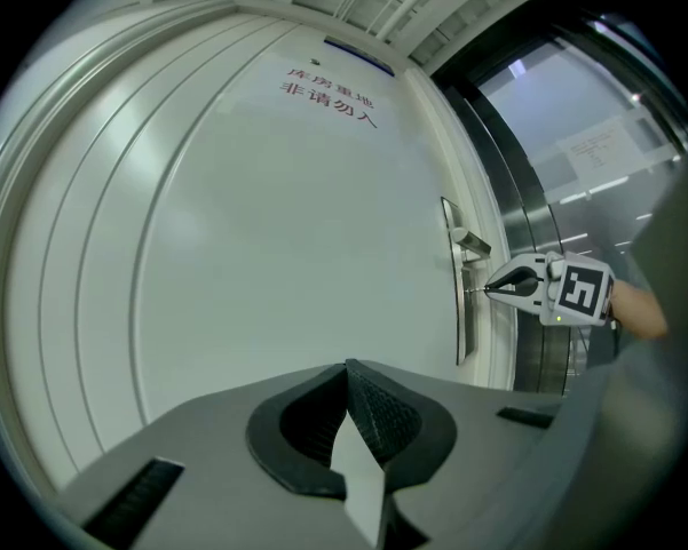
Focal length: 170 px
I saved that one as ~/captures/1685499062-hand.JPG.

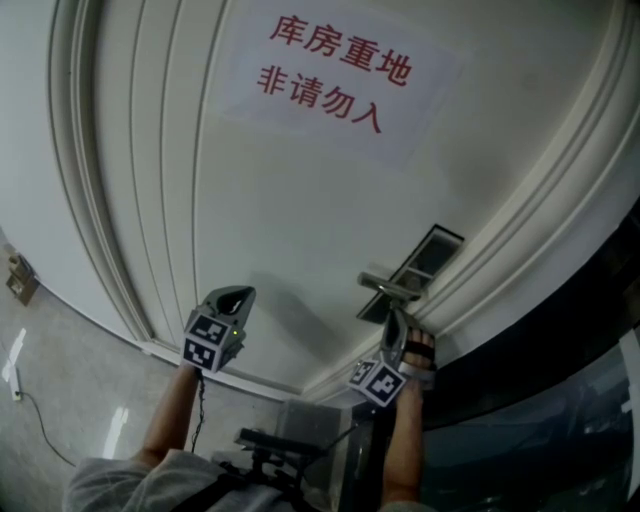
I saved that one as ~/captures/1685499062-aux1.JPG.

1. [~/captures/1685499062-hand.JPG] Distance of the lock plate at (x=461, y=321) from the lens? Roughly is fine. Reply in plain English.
Somewhere near 11 inches.
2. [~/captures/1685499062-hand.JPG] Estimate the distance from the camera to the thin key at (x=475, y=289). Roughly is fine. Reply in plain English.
I'd estimate 12 inches.
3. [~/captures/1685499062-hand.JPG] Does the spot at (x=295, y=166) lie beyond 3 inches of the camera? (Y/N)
Y
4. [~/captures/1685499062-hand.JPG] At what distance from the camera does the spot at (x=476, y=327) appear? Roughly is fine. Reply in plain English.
The spot at (x=476, y=327) sits about 11 inches away.
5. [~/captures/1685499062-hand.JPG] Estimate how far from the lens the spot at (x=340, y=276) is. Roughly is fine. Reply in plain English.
7 inches, roughly.
